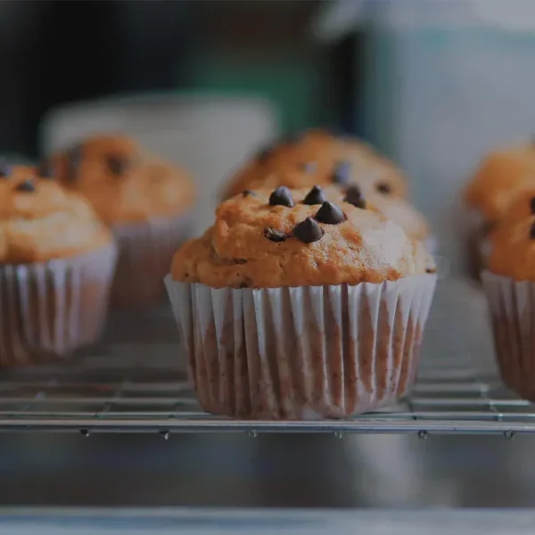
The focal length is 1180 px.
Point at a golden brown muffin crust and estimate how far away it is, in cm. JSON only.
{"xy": [298, 245], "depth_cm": 30.6}
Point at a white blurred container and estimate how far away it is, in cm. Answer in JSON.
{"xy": [175, 133], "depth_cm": 50.5}
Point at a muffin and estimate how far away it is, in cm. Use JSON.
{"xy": [300, 307], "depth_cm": 30.5}
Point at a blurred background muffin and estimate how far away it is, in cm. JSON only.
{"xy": [320, 165], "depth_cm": 41.7}
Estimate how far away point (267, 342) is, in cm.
31.0
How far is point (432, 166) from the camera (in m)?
0.51
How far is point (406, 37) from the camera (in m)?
0.51
